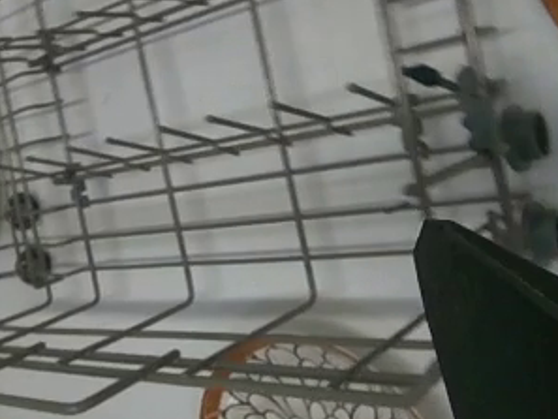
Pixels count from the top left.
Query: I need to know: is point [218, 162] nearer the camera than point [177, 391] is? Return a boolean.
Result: True
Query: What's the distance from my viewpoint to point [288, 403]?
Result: ~0.550 m
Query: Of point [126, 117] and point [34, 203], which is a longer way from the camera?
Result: Point [34, 203]
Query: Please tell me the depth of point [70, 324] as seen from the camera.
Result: ~0.686 m
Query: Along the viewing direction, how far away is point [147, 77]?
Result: ~0.545 m
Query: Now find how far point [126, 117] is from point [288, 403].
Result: ~0.248 m
